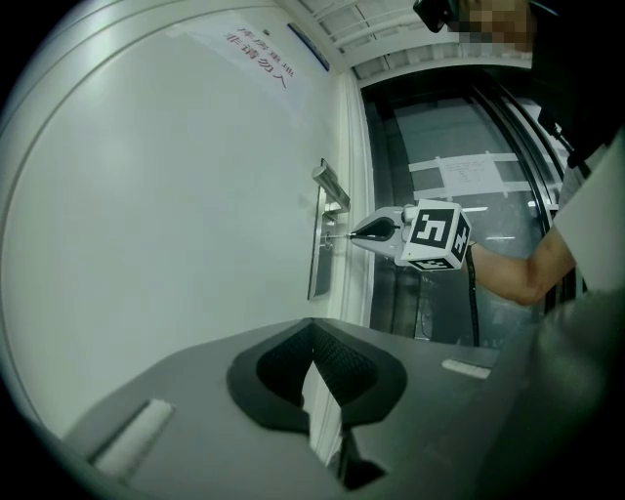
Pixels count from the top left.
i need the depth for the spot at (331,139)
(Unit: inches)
Around 14.7in.
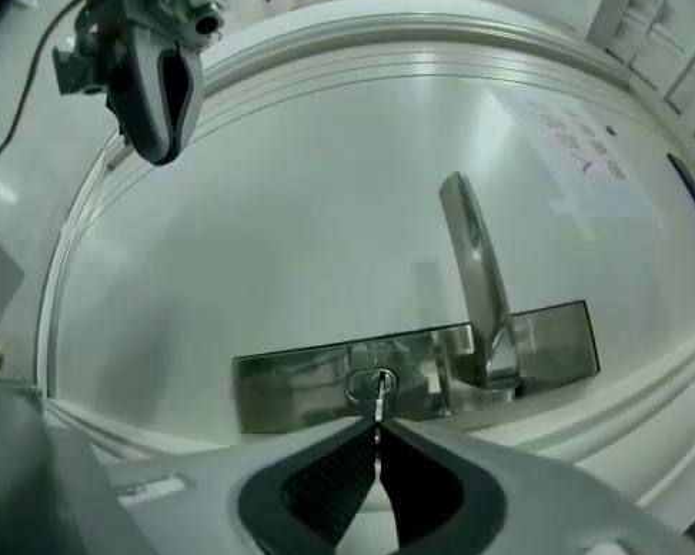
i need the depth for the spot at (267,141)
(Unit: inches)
Around 11.9in.
